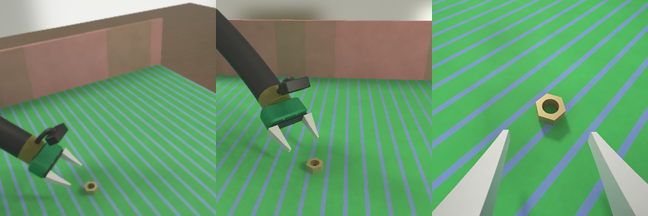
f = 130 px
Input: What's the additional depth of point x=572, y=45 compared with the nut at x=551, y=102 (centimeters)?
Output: 6.7
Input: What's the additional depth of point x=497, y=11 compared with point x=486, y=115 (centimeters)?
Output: 12.1
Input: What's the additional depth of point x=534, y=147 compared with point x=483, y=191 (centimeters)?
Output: 8.1
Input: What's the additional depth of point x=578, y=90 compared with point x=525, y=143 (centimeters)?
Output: 3.6
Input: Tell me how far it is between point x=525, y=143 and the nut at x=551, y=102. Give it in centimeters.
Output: 5.9
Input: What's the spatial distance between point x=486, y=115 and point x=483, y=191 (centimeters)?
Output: 11.2
